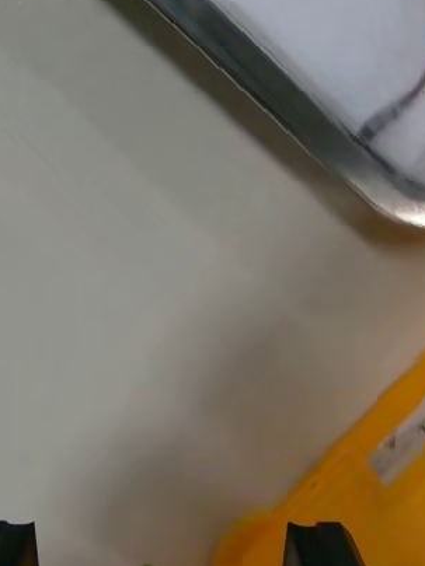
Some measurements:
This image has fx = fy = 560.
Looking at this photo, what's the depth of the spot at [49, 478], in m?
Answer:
Depth: 0.22 m.
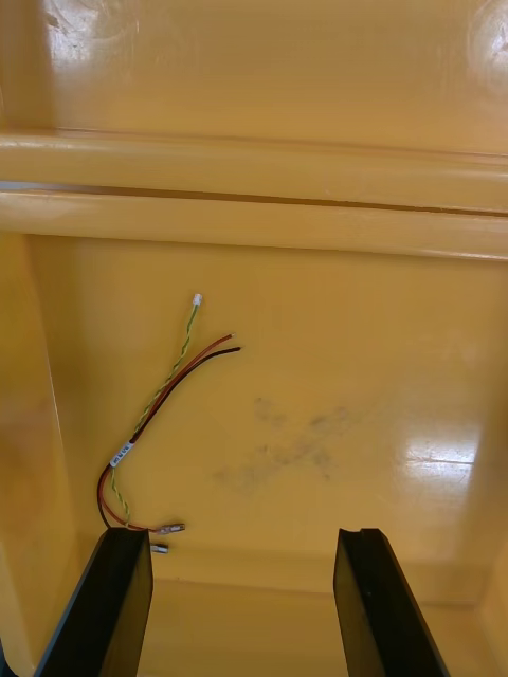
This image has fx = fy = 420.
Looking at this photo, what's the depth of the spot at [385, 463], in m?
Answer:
Depth: 0.26 m.
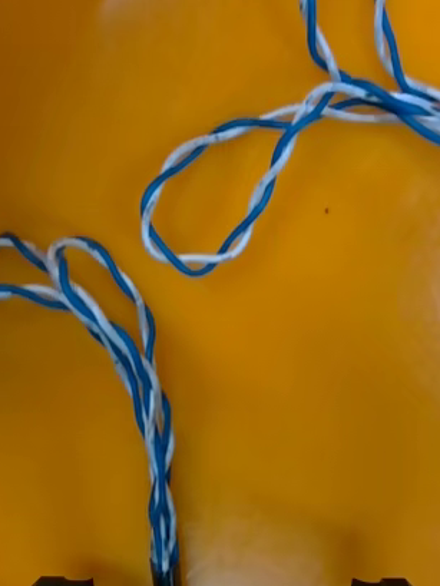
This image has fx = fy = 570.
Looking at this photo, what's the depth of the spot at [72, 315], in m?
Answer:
Depth: 0.09 m.
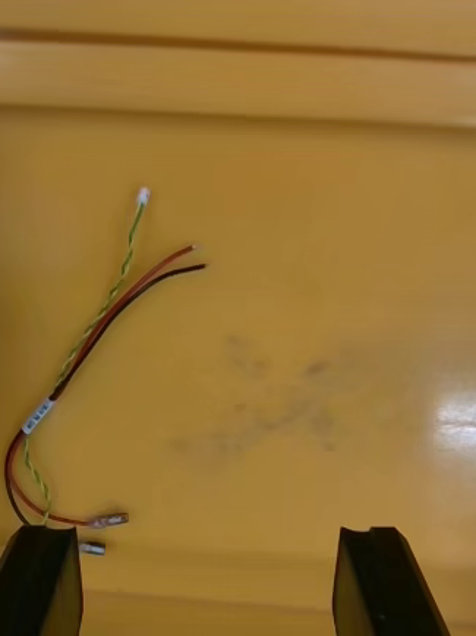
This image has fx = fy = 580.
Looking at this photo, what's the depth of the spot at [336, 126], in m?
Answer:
Depth: 0.20 m.
